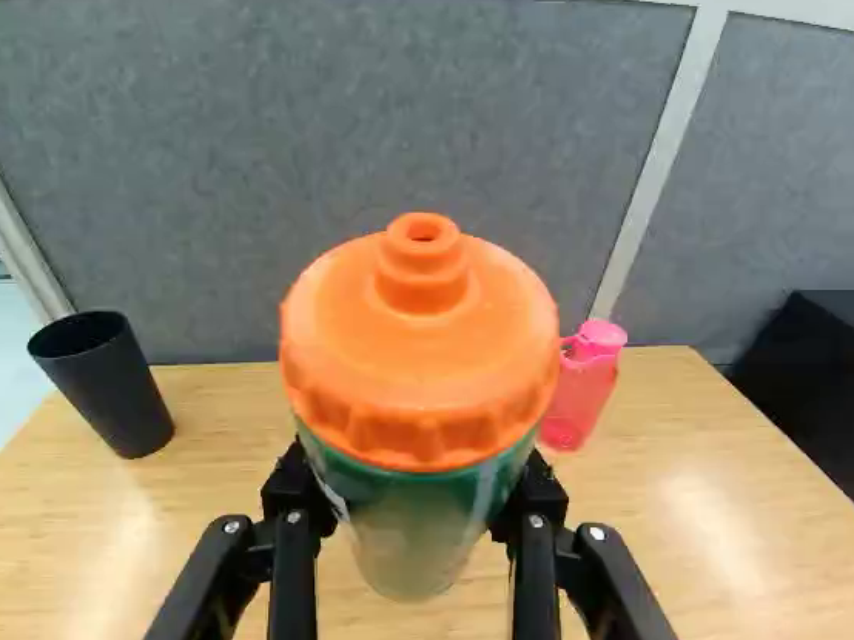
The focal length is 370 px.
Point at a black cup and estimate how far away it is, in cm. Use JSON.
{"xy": [88, 352], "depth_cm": 34.4}
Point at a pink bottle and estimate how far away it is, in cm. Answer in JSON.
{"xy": [589, 355], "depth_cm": 38.4}
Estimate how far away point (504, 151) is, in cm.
46.3
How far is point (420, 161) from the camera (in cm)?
45.9
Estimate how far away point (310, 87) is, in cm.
39.9
